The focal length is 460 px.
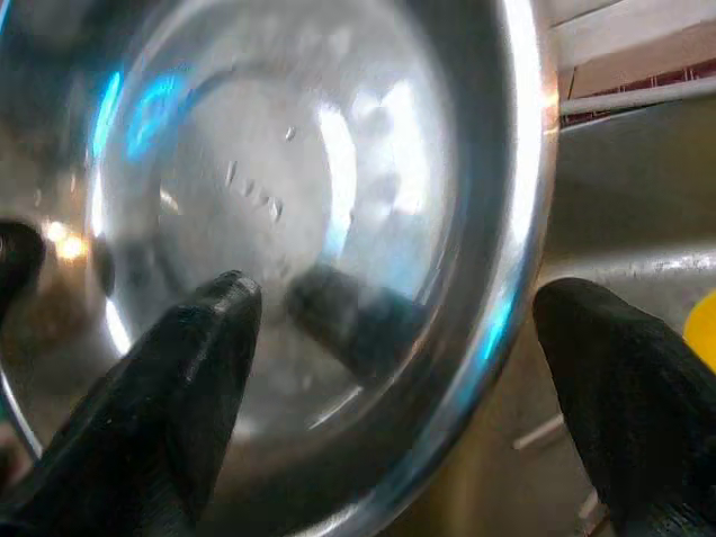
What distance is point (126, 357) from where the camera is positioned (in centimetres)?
6.8

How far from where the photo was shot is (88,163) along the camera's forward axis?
15.9 centimetres

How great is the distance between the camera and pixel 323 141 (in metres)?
0.122

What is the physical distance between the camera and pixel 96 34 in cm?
14.5

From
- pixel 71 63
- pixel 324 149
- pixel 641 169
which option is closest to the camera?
pixel 324 149

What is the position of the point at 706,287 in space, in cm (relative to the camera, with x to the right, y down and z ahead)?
(25.8, 1.4, 33.3)

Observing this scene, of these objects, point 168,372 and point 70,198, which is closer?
point 168,372

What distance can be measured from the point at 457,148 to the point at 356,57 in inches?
1.60

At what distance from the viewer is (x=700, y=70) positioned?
0.932ft

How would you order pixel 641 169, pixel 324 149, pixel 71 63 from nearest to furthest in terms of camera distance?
pixel 324 149
pixel 71 63
pixel 641 169

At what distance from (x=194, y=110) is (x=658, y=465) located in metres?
0.150

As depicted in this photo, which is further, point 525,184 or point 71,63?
point 71,63

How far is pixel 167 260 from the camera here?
15.3 cm

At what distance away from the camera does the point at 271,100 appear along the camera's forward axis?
0.131 metres

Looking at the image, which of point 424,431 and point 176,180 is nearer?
point 424,431

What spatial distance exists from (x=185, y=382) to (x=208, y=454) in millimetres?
17

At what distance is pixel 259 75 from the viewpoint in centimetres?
13.4

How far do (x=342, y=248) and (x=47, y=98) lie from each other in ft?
0.379

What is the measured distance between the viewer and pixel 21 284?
0.140 metres

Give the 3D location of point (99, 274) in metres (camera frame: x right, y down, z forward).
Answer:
(-0.090, 0.002, 0.156)

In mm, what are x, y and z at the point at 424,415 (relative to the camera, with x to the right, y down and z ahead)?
(12, 26, 79)

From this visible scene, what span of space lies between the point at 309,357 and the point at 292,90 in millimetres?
75

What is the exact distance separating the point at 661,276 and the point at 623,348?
0.343m
